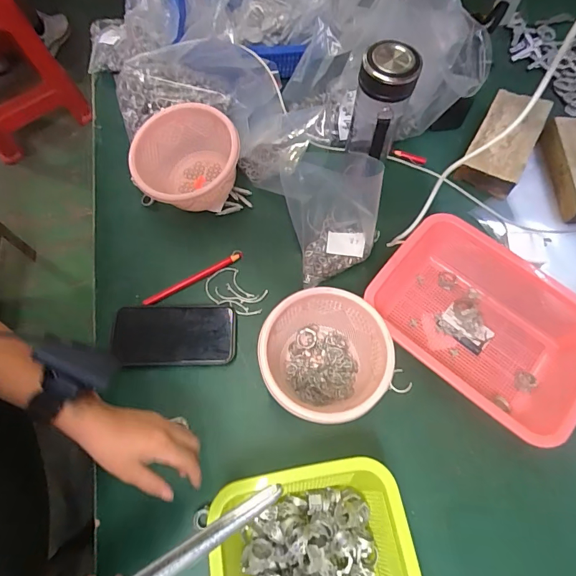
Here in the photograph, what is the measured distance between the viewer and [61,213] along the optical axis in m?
1.35

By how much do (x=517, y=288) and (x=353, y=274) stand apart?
0.744 feet

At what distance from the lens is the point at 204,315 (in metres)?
0.54

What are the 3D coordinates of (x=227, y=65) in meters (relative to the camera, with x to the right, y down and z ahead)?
(-0.089, -0.326, 0.590)

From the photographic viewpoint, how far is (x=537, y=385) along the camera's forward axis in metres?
0.51

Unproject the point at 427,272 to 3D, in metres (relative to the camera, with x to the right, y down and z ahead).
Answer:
(0.201, -0.022, 0.582)

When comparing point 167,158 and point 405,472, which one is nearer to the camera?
point 405,472

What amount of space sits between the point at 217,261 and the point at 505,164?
0.46 metres

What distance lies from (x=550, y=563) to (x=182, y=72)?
0.80m

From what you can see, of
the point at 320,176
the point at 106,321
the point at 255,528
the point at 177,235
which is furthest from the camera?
the point at 177,235

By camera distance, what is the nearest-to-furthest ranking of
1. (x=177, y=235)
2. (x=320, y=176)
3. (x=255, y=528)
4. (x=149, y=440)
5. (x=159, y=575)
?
(x=159, y=575) < (x=149, y=440) < (x=255, y=528) < (x=320, y=176) < (x=177, y=235)

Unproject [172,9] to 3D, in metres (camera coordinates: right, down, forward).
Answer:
(-0.174, -0.419, 0.606)

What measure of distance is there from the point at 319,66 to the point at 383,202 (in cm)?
22.5

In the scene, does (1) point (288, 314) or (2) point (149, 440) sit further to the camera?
(1) point (288, 314)

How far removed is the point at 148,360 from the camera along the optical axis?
50.8cm

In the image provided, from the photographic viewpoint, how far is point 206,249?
59.3cm

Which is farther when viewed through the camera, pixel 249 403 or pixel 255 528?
pixel 249 403

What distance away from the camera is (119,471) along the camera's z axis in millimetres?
368

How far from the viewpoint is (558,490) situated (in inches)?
18.72

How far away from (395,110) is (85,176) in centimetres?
124.7

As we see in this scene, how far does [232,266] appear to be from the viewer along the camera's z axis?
1.885 feet

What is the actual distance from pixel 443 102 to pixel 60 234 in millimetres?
1229

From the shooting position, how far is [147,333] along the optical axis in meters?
0.52
